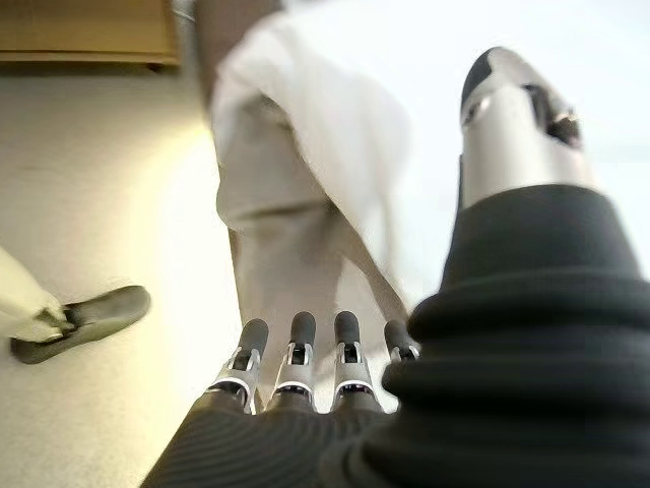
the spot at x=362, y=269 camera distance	281 mm.
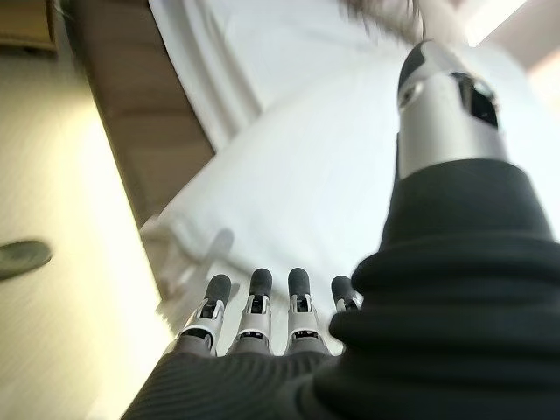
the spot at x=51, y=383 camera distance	451 mm.
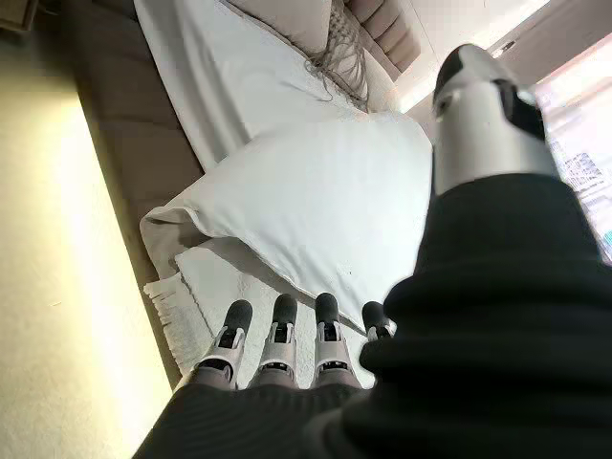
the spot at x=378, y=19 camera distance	1713 mm.
